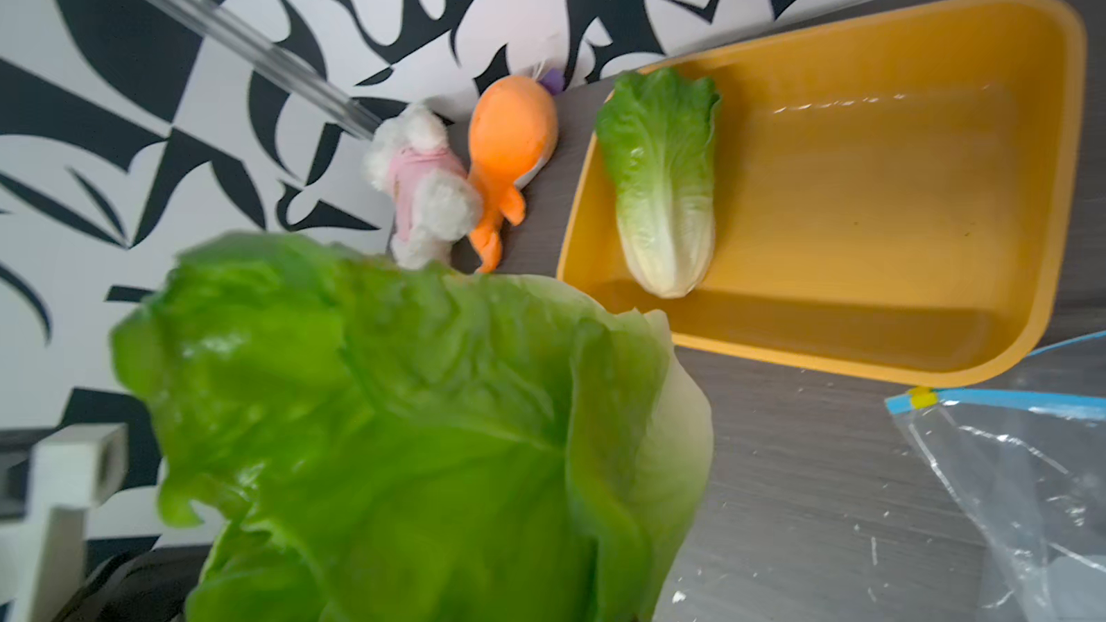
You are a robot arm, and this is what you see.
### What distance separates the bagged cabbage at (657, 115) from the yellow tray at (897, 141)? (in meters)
0.190 m

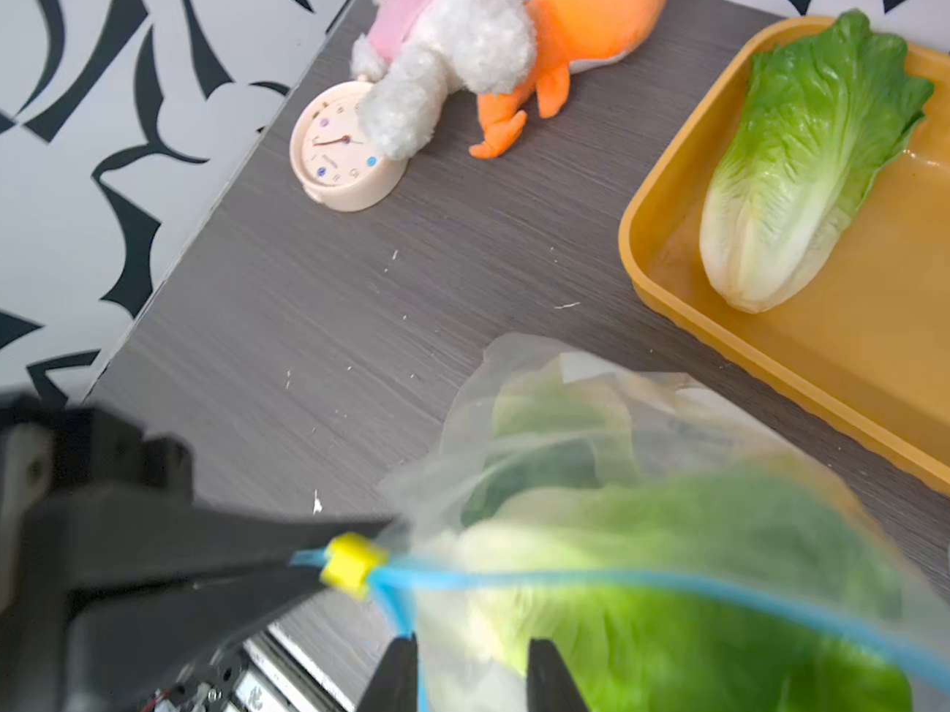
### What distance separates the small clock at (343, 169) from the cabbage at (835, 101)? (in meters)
0.420 m

